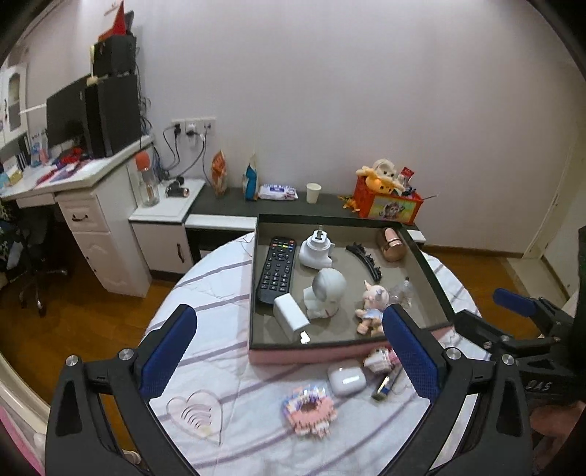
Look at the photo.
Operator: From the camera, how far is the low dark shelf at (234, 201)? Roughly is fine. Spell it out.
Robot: One thousand eighty-one millimetres
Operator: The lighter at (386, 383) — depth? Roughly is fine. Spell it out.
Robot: Two hundred fourteen millimetres
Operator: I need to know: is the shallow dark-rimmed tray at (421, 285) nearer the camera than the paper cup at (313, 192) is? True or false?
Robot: True
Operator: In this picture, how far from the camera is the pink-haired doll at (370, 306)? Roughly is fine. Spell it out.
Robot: Two hundred eighty-seven millimetres
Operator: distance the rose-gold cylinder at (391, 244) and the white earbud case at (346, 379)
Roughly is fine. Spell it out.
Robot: Two hundred fifty-two millimetres
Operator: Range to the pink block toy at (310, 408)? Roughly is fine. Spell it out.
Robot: One hundred eighty-eight millimetres
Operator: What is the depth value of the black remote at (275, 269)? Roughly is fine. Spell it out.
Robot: Three hundred thirty-six millimetres
